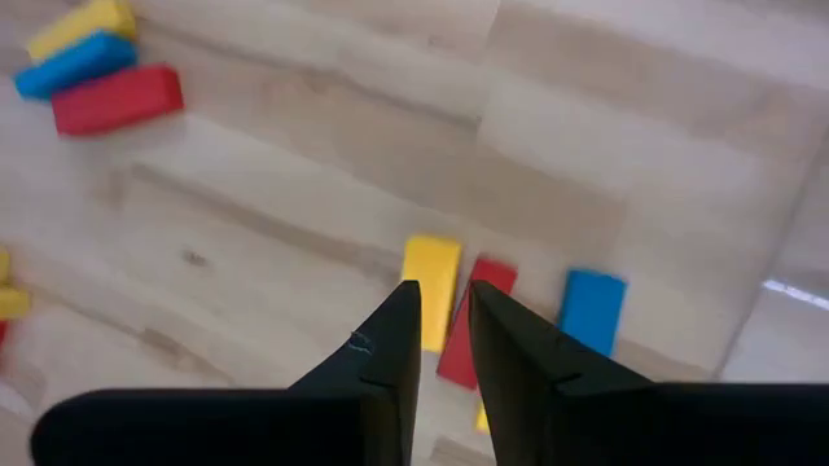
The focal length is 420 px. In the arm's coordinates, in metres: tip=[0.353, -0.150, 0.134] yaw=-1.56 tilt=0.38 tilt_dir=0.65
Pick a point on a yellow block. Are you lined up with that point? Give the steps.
Yellow block: pixel (433, 253)
Spot straight below the gripper: (488, 246)
Gap right in the image ≈ -0.027 m
Gap up in the image ≈ -0.002 m
Image right, in the arm's axes = (cos(yaw), sin(yaw)) = (cos(-1.56), sin(-1.56)) = (0.011, -1.000)
Image up, in the arm's axes = (-sin(yaw), cos(yaw)) = (1.000, 0.011)
Move = gap right × image right + gap up × image up = -0.027 × (0.011, -1.000) + (-0.002) × (1.000, 0.011) = (-0.002, 0.027) m
Target = tip + move = (0.353, -0.150) + (-0.002, 0.027) = (0.351, -0.123) m
Length of the move = √((-0.002)² + 0.027²) = 0.027 m
Lined up (within 0.02 m)? 0.027 ≥ 0.02, so no
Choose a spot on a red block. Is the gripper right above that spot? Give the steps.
Red block: pixel (117, 101)
Spot straight below the gripper: (488, 246)
Gap right in the image ≈ -0.244 m
Gap up in the image ≈ 0.094 m
Image right, in the arm's axes = (cos(yaw), sin(yaw)) = (cos(-1.56), sin(-1.56)) = (0.011, -1.000)
Image up, in the arm's axes = (-sin(yaw), cos(yaw)) = (1.000, 0.011)
Move = gap right × image right + gap up × image up = -0.244 × (0.011, -1.000) + 0.094 × (1.000, 0.011) = (0.091, 0.245) m
Target = tip + move = (0.353, -0.150) + (0.091, 0.245) = (0.444, 0.095) m
Length of the move = √(0.091² + 0.245²) = 0.261 m
Lined up (within 0.02 m)? 0.261 ≥ 0.02, so no
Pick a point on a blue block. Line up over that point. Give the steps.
Blue block: pixel (101, 53)
Spot straight below the gripper: (488, 246)
Gap right in the image ≈ -0.247 m
Gap up in the image ≈ 0.124 m
Image right, in the arm's axes = (cos(yaw), sin(yaw)) = (cos(-1.56), sin(-1.56)) = (0.011, -1.000)
Image up, in the arm's axes = (-sin(yaw), cos(yaw)) = (1.000, 0.011)
Move = gap right × image right + gap up × image up = -0.247 × (0.011, -1.000) + 0.124 × (1.000, 0.011) = (0.121, 0.248) m
Target = tip + move = (0.353, -0.150) + (0.121, 0.248) = (0.474, 0.098) m
Length of the move = √(0.121² + 0.248²) = 0.276 m
Lined up to begin with (within 0.02 m)? 0.276 ≥ 0.02, so no
